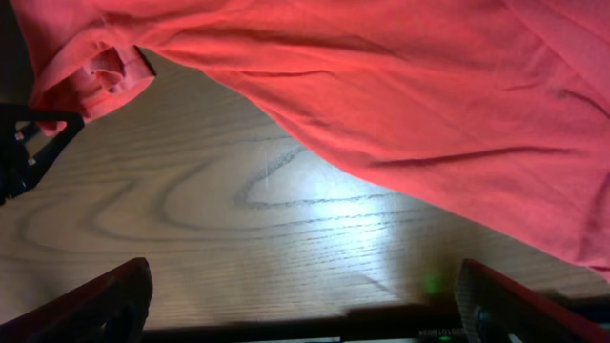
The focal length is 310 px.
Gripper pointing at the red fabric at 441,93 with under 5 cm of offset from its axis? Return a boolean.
False
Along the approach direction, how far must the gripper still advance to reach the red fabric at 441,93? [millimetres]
Approx. 163 mm.
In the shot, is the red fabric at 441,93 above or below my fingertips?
Above.
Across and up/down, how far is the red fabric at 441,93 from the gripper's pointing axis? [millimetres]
104 mm right, 27 mm up.
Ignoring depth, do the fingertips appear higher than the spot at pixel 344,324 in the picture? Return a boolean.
True.
